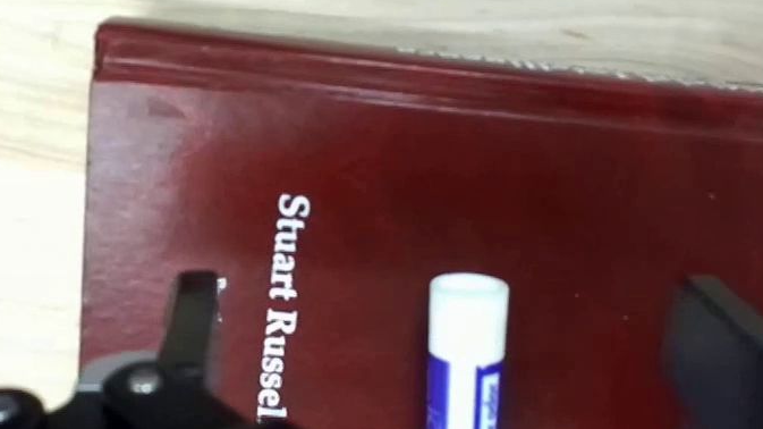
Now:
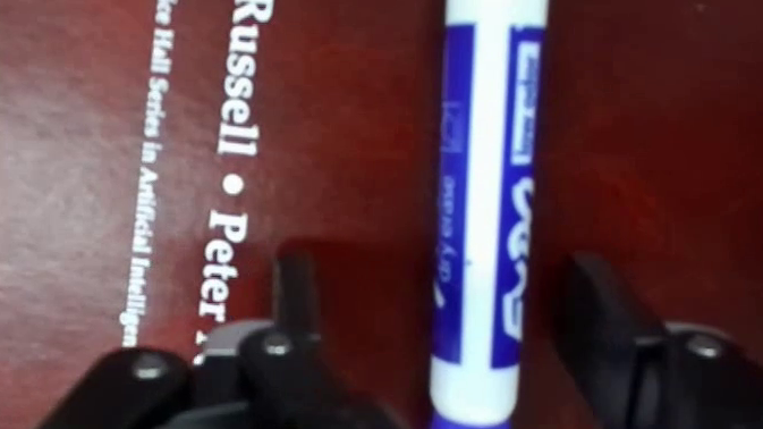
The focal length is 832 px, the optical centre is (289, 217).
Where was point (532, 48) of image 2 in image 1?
[492, 378]
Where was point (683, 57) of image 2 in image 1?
[613, 355]
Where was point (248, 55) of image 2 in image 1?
[278, 357]
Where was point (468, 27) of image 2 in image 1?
[445, 363]
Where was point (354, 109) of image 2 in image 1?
[360, 395]
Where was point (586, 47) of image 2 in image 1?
[538, 349]
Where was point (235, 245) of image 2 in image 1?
out of view
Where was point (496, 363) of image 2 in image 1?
out of view
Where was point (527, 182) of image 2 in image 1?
out of view
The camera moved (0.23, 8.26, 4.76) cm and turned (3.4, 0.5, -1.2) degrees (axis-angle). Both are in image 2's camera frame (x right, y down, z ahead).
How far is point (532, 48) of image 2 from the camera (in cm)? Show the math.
Match in image 1: (492, 378)
Lens distortion: small
With the camera's turn undone = (492, 378) rotated by (-3.4, -0.5, 1.2) degrees = (483, 434)
Shift in y = 434 - 48 = 386 px
Pixels from centre = 434 - 217 = 217 px
Depth = (focal length × move down - pixels from centre × move ahead) / shift = (832 × 8.26 - 217 × 4.76) / 386 = (6872.32 - 1032.92) / 386 = 5839.4 / 386 = 15.1 cm
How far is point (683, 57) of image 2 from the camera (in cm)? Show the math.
Match in image 1: (613, 355)
Lens distortion: small
With the camera's turn undone = (613, 355) rotated by (-3.4, -0.5, 1.2) degrees = (605, 413)
Shift in y = 413 - 57 = 356 px
Pixels from centre = 413 - 217 = 196 px
Depth = (focal length × move down - pixels from centre × move ahead) / shift = (832 × 8.26 - 196 × 4.76) / 356 = (6872.32 - 932.96) / 356 = 5939.36 / 356 = 16.7 cm
